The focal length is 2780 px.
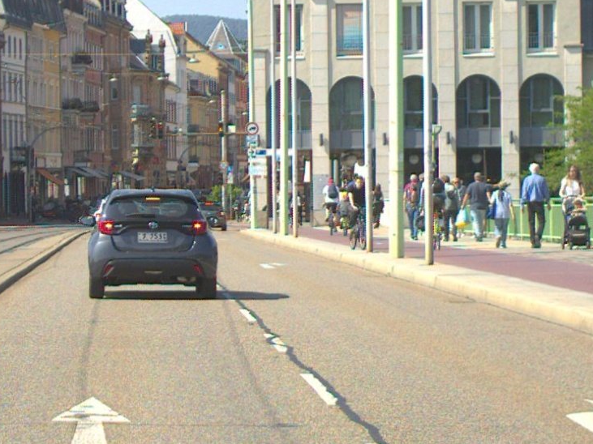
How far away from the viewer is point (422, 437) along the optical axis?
54.2 feet

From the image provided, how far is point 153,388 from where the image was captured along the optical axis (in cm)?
2022

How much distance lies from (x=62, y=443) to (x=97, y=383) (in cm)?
467

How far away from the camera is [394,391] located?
66.6 ft

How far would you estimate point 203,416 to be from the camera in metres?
17.9

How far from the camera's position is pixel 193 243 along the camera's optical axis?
3638 centimetres

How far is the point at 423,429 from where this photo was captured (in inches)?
679

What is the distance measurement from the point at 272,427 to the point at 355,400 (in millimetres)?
2251

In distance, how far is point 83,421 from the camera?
17400mm

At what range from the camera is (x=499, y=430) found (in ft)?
56.2

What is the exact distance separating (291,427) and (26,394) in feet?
10.3

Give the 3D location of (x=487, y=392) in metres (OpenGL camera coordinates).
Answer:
(1.38, -1.23, -20.14)

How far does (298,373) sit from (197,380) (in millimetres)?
970

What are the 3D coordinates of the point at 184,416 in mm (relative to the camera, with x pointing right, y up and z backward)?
(-718, -1250, -17893)

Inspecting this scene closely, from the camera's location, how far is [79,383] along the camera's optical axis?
20574mm

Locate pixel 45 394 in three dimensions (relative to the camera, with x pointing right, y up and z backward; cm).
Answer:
(-178, -122, -1968)
